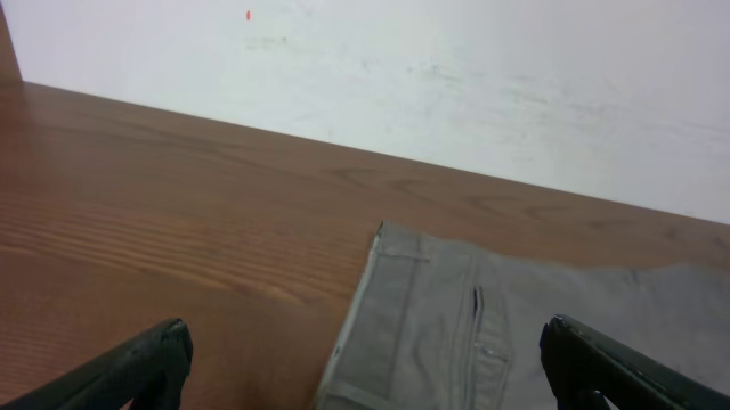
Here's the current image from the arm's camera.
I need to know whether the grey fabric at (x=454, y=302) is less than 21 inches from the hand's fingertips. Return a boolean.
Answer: True
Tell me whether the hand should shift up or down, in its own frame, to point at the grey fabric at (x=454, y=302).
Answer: Down
